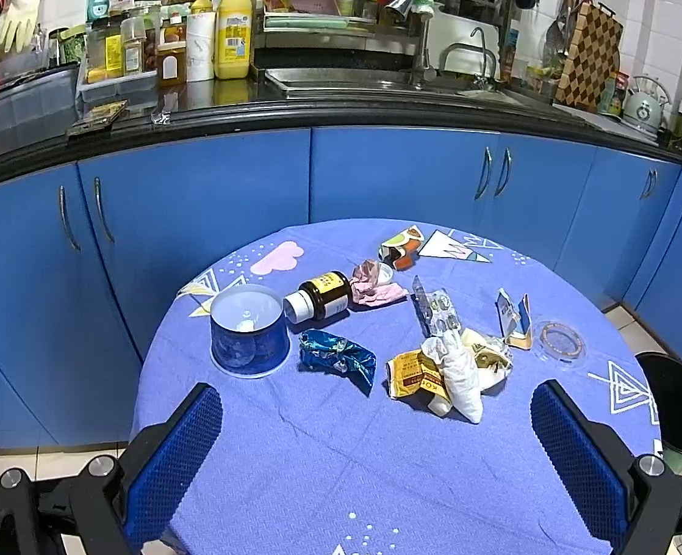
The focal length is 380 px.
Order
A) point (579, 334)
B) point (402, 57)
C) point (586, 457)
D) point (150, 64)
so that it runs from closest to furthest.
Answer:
1. point (586, 457)
2. point (579, 334)
3. point (150, 64)
4. point (402, 57)

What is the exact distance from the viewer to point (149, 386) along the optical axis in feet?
1.042

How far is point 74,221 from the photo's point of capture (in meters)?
0.487

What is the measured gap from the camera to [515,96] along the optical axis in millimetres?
1009

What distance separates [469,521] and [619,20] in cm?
203.9

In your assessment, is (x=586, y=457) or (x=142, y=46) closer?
(x=586, y=457)

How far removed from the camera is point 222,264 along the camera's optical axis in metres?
0.485

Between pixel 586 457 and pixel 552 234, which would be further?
pixel 552 234

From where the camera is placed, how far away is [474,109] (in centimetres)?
62.7

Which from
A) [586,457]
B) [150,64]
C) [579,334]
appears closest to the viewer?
[586,457]

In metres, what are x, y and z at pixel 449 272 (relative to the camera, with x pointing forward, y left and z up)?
(0.506, -0.149, 0.008)

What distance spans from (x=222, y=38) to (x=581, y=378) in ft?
3.017

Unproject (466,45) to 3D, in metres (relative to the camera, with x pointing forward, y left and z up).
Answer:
(0.964, -0.371, 0.725)

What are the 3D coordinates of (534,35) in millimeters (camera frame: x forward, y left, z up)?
(1072, -706, 928)

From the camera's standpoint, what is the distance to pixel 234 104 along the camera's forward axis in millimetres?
507

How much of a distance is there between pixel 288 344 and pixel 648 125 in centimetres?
172.9

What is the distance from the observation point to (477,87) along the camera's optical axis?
100.6 centimetres

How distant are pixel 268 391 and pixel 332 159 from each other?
0.396 metres

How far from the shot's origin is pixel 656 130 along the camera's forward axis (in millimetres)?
1135

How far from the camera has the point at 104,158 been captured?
45.7 cm

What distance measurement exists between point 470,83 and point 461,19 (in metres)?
0.220

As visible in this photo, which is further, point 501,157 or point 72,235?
point 501,157

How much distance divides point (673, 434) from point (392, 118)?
30.65 inches
